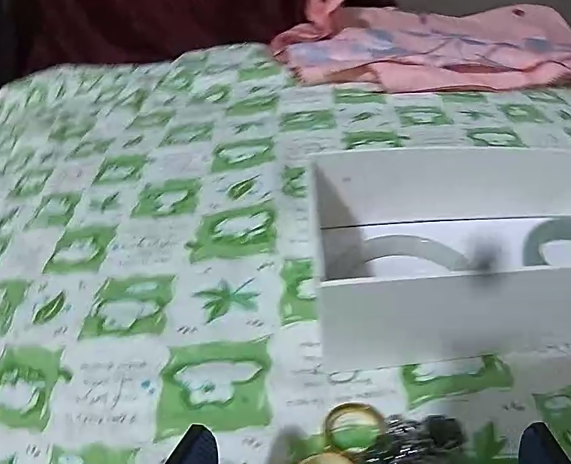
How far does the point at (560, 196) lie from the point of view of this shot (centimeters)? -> 22.6 cm.
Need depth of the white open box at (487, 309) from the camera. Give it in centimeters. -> 14.9 cm.
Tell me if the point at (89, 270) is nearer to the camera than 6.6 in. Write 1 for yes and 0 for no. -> 0
